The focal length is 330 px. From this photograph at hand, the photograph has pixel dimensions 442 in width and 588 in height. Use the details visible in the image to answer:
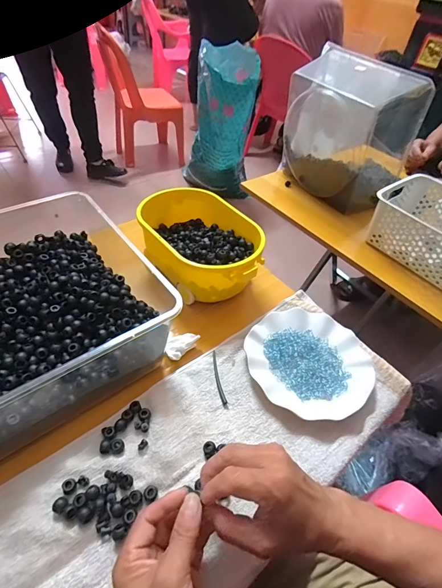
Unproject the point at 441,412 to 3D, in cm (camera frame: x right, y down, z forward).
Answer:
(64.3, 34.7, 95.8)

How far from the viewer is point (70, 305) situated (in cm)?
45.3

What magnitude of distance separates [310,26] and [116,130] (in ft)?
3.799

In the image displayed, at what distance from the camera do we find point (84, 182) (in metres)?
1.847

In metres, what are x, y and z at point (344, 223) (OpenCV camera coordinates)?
(0.307, -0.177, 0.817)

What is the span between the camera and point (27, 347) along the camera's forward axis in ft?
1.386

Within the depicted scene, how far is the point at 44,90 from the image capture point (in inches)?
64.07

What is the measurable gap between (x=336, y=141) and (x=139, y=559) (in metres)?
1.559

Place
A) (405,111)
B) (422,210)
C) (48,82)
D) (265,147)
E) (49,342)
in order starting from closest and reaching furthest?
(49,342) → (422,210) → (405,111) → (48,82) → (265,147)

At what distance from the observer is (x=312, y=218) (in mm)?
860

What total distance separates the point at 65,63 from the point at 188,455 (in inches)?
71.82

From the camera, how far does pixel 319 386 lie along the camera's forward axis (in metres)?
0.470

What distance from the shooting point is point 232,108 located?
1362mm

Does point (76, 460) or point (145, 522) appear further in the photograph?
point (76, 460)

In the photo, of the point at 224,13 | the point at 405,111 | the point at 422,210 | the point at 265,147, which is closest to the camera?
the point at 422,210

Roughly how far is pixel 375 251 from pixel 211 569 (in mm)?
668

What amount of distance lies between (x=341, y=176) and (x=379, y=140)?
3.025 ft

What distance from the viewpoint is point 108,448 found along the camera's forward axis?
1.283ft

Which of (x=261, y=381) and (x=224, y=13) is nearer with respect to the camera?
(x=261, y=381)

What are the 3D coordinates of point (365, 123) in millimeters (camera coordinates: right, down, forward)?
(588, -697, 1334)

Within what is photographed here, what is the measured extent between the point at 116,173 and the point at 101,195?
0.551 feet

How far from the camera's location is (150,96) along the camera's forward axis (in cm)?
200.8
